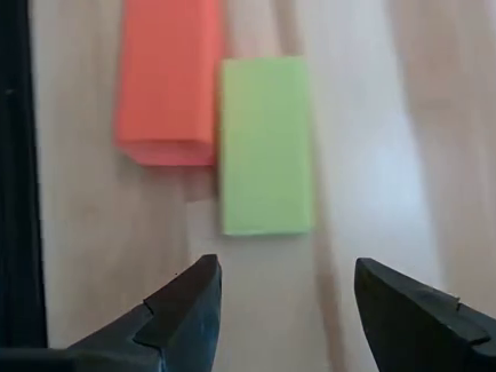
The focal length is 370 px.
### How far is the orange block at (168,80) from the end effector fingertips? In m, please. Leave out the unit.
0.068

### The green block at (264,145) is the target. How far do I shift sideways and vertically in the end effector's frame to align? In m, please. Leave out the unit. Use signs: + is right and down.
[-0.007, -0.031]

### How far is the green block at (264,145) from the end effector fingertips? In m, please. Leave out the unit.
0.042

